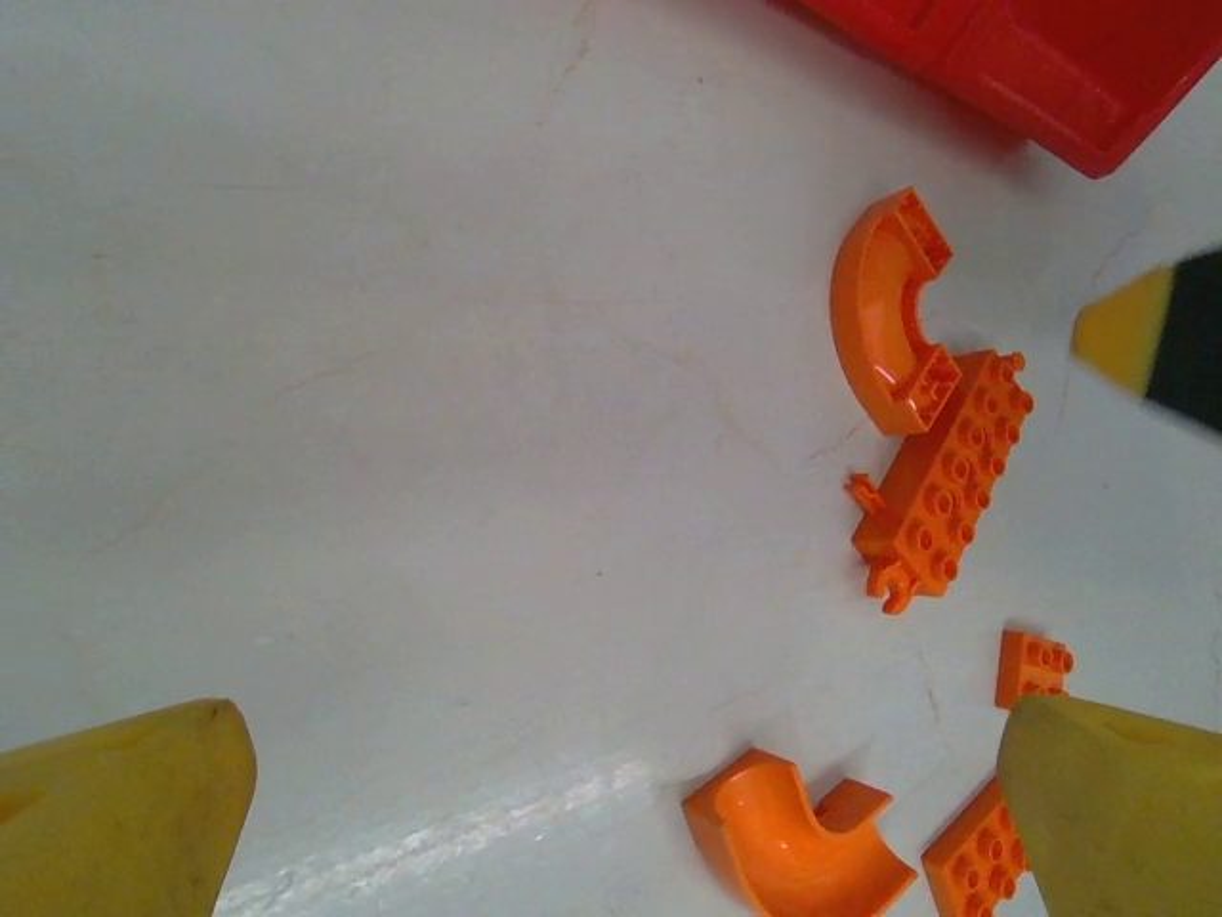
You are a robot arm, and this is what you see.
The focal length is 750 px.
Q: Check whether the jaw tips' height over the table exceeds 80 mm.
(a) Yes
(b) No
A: a
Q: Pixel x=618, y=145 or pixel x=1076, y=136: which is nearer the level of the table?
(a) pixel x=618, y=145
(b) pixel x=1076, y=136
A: a
